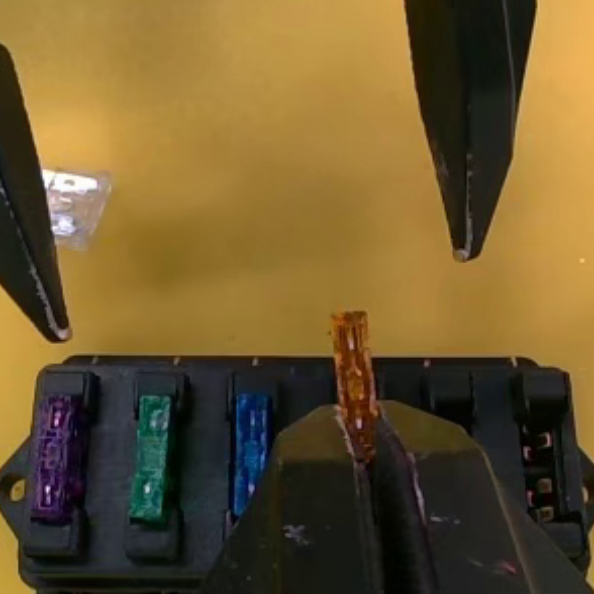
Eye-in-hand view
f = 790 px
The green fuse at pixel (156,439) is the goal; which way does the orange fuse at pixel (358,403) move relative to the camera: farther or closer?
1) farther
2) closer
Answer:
1)
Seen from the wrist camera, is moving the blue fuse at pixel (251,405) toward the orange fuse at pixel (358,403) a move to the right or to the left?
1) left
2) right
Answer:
2)
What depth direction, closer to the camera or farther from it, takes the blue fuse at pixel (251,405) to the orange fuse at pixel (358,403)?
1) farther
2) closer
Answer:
2)
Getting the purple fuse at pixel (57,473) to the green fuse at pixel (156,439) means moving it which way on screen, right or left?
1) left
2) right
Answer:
2)
